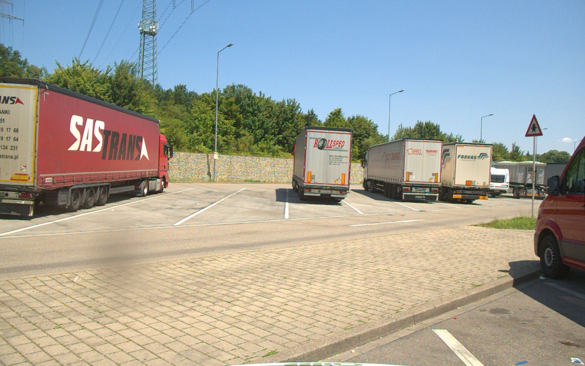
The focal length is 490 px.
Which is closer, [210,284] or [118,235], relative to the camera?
[210,284]

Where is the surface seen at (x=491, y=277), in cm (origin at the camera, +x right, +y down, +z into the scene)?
(297, 141, 751)

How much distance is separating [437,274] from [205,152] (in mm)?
44609

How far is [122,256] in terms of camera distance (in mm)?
9032

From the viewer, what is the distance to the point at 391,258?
8.91m

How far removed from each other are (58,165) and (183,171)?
30201 mm

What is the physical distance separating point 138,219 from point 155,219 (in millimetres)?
566

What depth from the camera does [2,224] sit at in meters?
13.9

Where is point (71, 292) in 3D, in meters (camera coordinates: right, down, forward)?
(-2.65, 1.26, 5.76)

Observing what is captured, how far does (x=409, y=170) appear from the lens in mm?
32016

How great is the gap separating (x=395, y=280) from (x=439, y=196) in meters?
26.5

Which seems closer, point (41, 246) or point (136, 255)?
point (136, 255)

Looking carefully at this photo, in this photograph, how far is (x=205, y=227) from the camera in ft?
48.6

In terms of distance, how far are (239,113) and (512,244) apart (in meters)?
47.9

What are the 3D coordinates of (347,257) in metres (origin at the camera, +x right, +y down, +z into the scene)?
(0.88, 1.31, 8.70)

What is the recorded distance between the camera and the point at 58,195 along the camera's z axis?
645 inches

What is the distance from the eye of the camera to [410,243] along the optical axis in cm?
1084

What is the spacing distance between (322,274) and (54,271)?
13.4 ft

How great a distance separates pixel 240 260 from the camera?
8169 mm

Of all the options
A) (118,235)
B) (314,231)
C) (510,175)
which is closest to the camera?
(118,235)

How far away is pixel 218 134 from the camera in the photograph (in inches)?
2090

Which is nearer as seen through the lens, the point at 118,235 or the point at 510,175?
the point at 118,235

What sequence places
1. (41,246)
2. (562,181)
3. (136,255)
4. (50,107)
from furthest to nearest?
1. (50,107)
2. (41,246)
3. (136,255)
4. (562,181)
